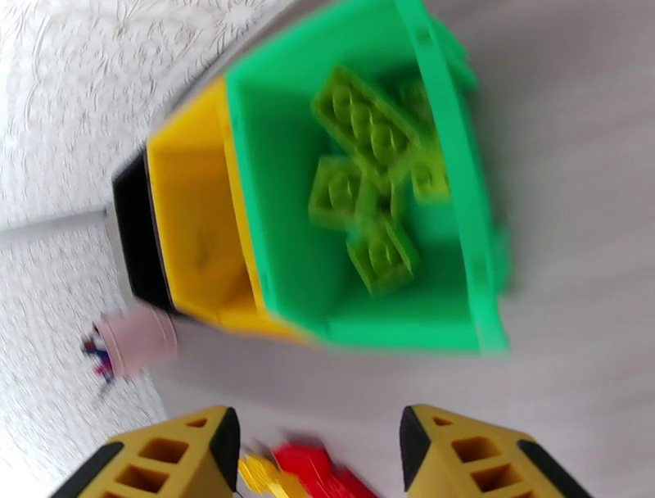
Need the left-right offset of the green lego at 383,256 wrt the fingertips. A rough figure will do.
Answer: 0.03m right
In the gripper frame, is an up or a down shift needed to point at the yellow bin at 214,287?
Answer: Down
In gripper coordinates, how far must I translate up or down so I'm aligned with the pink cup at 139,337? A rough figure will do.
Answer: 0.22m down
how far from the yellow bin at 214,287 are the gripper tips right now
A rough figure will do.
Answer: Approx. 0.22m
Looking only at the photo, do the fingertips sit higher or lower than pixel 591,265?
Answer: Lower
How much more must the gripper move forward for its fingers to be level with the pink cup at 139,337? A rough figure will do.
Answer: Approx. 0.26m
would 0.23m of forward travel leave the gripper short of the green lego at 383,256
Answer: No
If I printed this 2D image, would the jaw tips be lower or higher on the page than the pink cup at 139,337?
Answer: Lower
